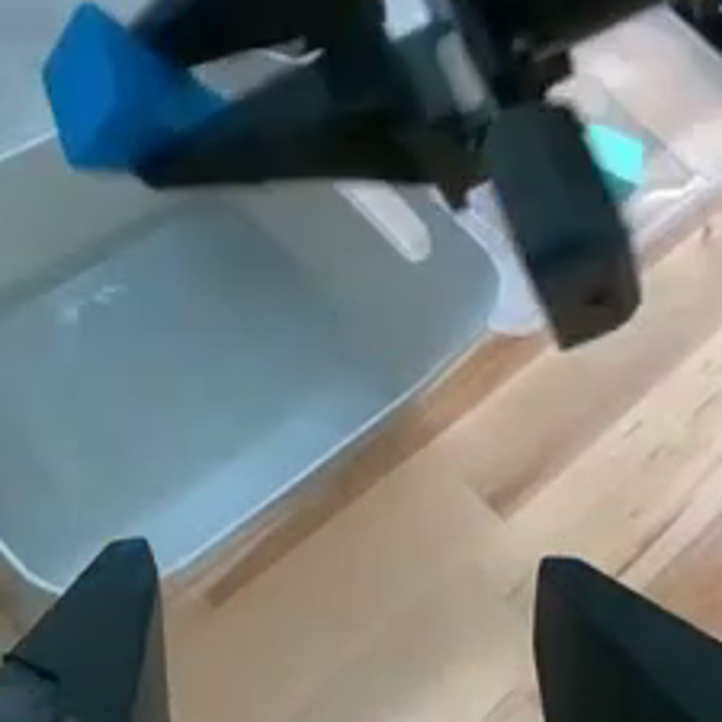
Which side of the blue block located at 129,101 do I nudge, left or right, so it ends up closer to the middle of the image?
left
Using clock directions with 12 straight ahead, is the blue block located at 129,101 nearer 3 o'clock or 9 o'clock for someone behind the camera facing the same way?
9 o'clock
